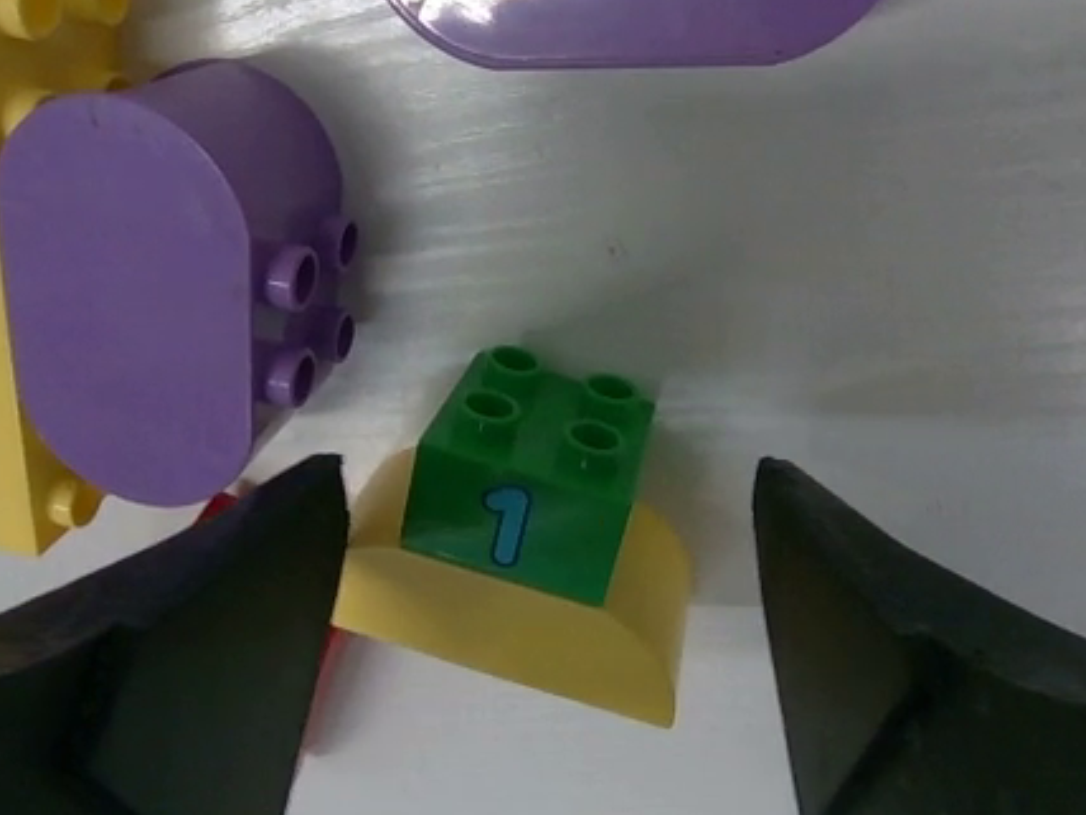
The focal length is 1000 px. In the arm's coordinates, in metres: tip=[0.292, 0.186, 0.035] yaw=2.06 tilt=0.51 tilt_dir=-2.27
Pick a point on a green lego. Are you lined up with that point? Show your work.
Green lego: pixel (526, 465)
Going straight down, the gripper lands at: (546, 483)
Offset right in the picture ~ -0.003 m
Offset up in the picture ~ 0.003 m
Picture right, in the arm's axes = (cos(yaw), sin(yaw)) = (cos(2.06), sin(2.06)) = (-0.470, 0.883)
Picture up, in the arm's axes = (-sin(yaw), cos(yaw)) = (-0.883, -0.470)
Move = offset right * picture right + offset up * picture up = -0.003 * (-0.470, 0.883) + 0.003 * (-0.883, -0.470) = (-0.001, -0.004) m
New position = tip + move = (0.292, 0.186) + (-0.001, -0.004) = (0.291, 0.182) m
Distance to move = sqrt((-0.001)**2 + (-0.004)**2) = 0.004 m
Lined up (within 0.02 m)? 0.004 < 0.02, so yes
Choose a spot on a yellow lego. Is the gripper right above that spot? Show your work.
Yellow lego: pixel (19, 13)
Going straight down, the gripper lands at: (546, 483)
Offset right in the picture ~ -0.068 m
Offset up in the picture ~ 0.067 m
Picture right, in the arm's axes = (cos(yaw), sin(yaw)) = (cos(2.06), sin(2.06)) = (-0.470, 0.883)
Picture up, in the arm's axes = (-sin(yaw), cos(yaw)) = (-0.883, -0.470)
Move = offset right * picture right + offset up * picture up = -0.068 * (-0.470, 0.883) + 0.067 * (-0.883, -0.470) = (-0.027, -0.092) m
New position = tip + move = (0.292, 0.186) + (-0.027, -0.092) = (0.265, 0.094) m
Distance to move = sqrt((-0.027)**2 + (-0.092)**2) = 0.096 m
Lined up (within 0.02 m)? 0.096 >= 0.02, so no
